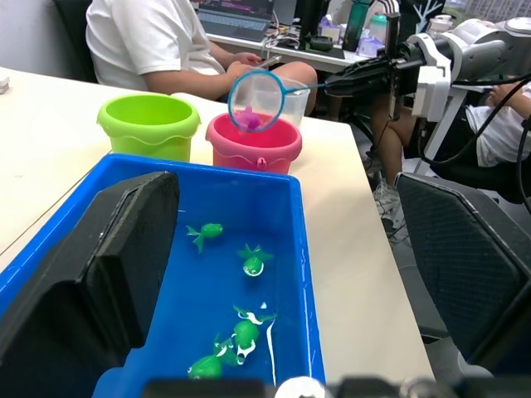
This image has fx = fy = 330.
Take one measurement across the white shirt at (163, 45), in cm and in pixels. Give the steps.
Actual size ≈ 33.3 cm
Edge pixels: (88, 45), (208, 45)
Apparent size = 208 - 88 = 120 px
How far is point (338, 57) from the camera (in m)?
1.161
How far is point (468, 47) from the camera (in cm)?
35.2
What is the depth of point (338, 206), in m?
0.434
